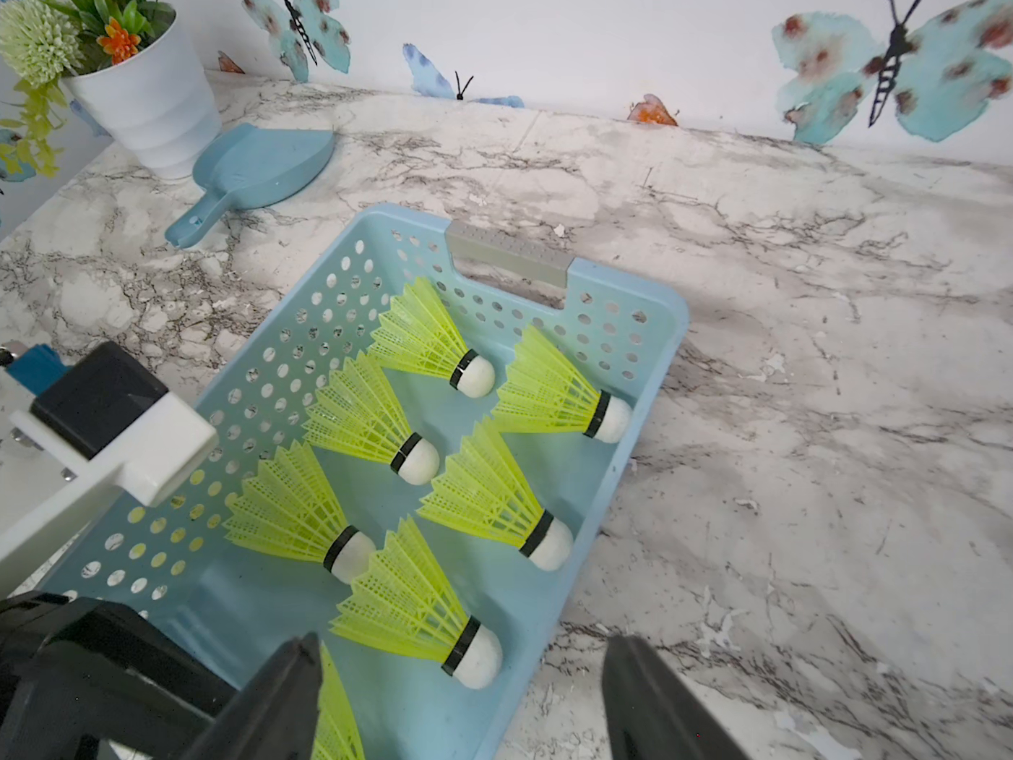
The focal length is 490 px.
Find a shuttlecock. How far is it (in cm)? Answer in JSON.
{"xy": [403, 615], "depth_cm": 24.8}
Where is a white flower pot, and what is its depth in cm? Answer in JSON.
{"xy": [148, 97], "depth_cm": 46.1}
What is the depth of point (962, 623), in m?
0.221
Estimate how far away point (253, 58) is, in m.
0.619
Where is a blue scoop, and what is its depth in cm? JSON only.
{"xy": [249, 172], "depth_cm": 51.1}
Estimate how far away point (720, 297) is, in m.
0.333
